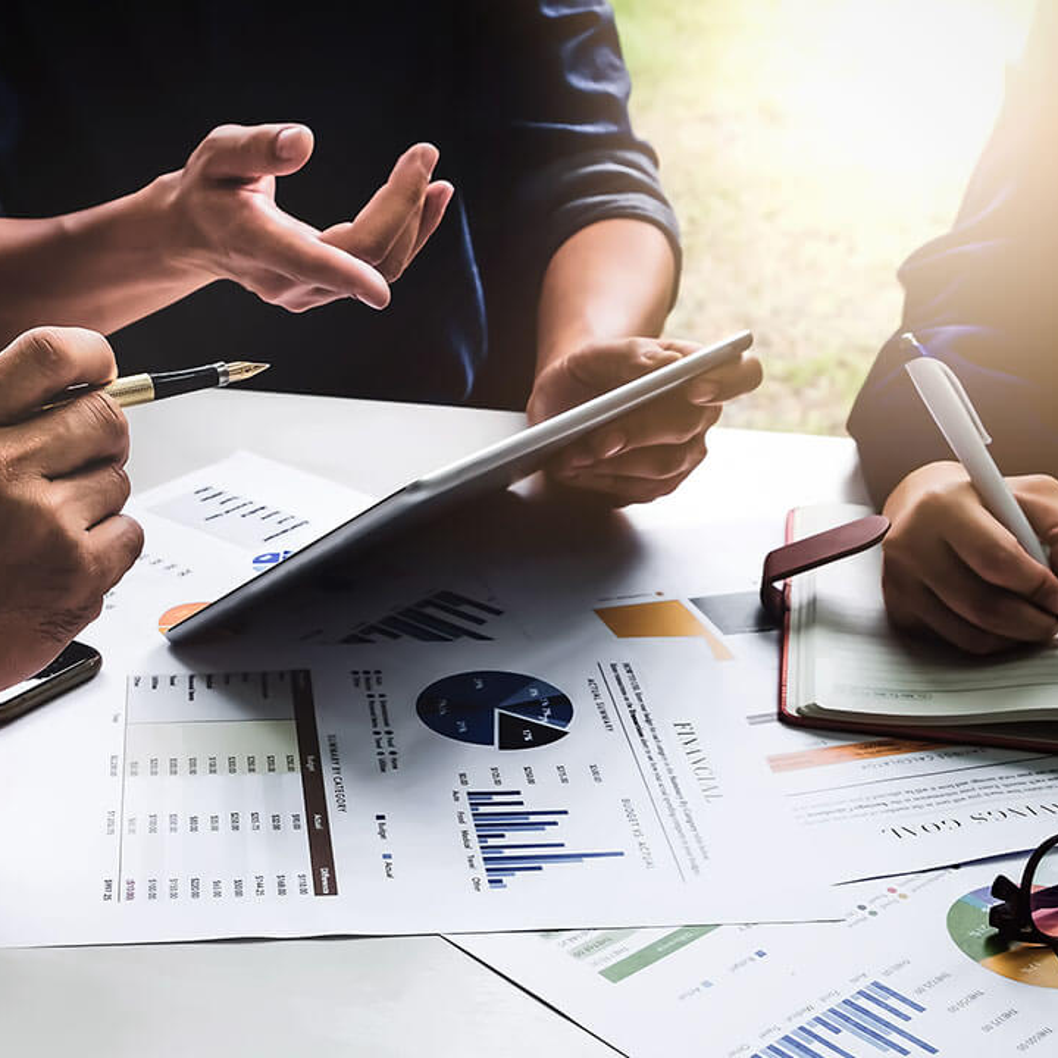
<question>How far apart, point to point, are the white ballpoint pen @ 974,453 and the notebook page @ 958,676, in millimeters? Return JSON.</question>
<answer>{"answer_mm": 95}</answer>
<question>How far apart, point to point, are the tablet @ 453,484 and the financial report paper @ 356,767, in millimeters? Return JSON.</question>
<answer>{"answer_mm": 103}</answer>
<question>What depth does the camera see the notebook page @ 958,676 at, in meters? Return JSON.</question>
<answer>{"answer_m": 0.698}</answer>
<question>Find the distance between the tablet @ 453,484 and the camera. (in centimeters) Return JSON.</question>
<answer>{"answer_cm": 64.0}</answer>
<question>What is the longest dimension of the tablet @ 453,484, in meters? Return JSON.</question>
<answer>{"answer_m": 0.237}</answer>
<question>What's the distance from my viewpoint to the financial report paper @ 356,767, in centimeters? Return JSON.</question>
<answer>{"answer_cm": 64.5}</answer>
